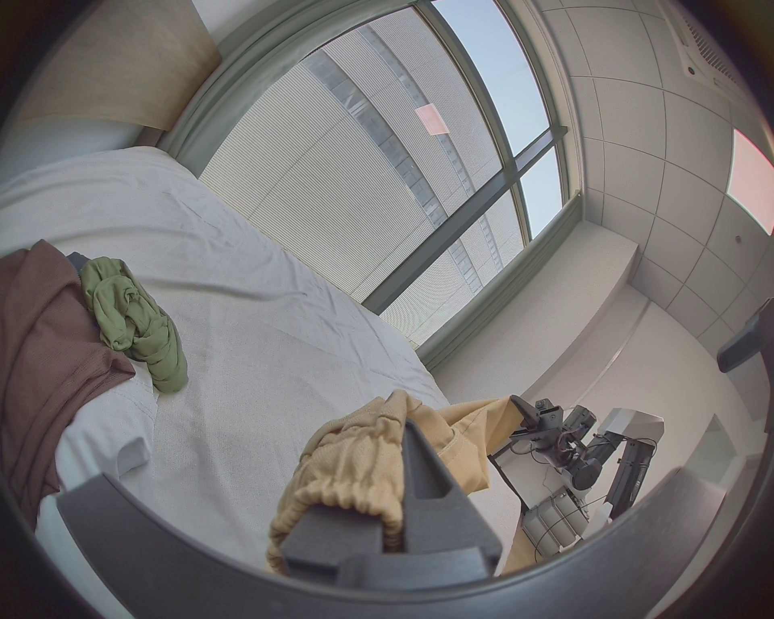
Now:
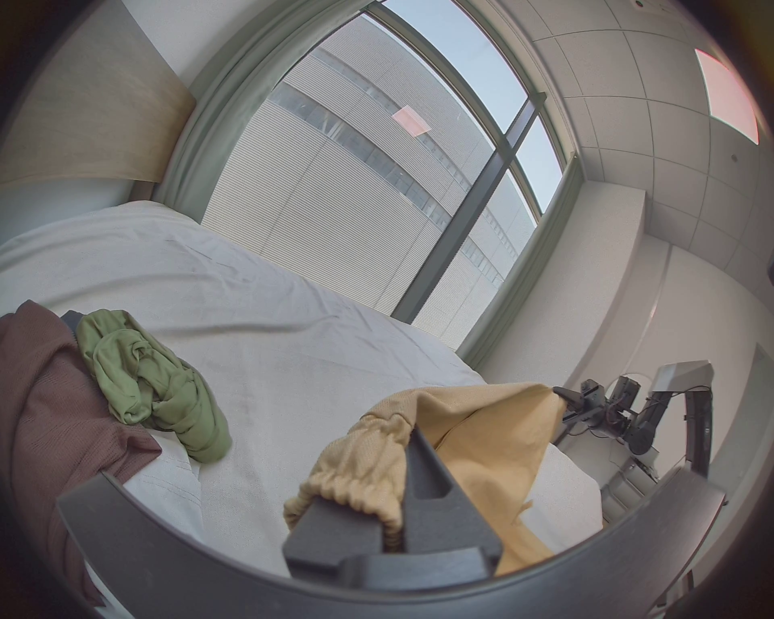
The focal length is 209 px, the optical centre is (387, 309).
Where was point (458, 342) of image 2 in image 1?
[422, 341]
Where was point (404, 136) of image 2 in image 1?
[423, 132]
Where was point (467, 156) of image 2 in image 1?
[481, 166]
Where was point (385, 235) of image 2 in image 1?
[375, 224]
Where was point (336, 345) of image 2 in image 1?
[297, 319]
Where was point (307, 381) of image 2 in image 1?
[261, 345]
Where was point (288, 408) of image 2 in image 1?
[238, 364]
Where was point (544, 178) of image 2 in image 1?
[543, 207]
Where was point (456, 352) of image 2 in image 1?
[416, 350]
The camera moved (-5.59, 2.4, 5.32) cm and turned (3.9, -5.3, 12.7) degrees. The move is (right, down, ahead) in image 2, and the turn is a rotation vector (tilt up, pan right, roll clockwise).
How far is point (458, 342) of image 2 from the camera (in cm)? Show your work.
Match in image 1: (422, 341)
Lens distortion: small
Corrected for the turn = (422, 341) rotated by (-3.9, 5.3, -12.7) degrees = (451, 345)
Shift in x = 451 − 458 = -7 px, too small to triangulate
Estimated depth ≈ 186.5 cm
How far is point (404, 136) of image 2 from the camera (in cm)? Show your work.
Match in image 1: (423, 132)
Lens distortion: too large to triangulate
Estimated depth ≈ 101.5 cm
